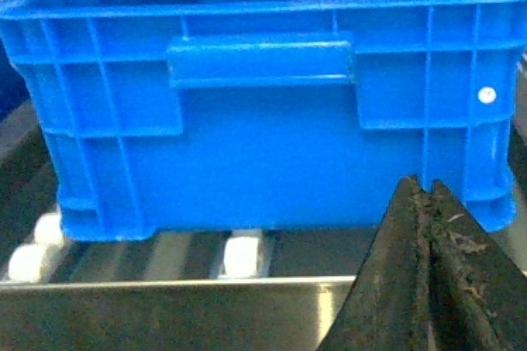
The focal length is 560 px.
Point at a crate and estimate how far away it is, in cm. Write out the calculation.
Pixel: (258, 86)
Opposite edges: (26, 80), (515, 67)
Apparent size = √((515 - 26)² + (80 - 67)²) = 489 px
Real size ≈ 29.4 cm
Distance = focal length × real size / apparent size = 560 × 29.4 / 489 = 33.7 cm
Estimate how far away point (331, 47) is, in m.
0.309
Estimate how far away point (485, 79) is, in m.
0.335
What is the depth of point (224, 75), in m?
0.315
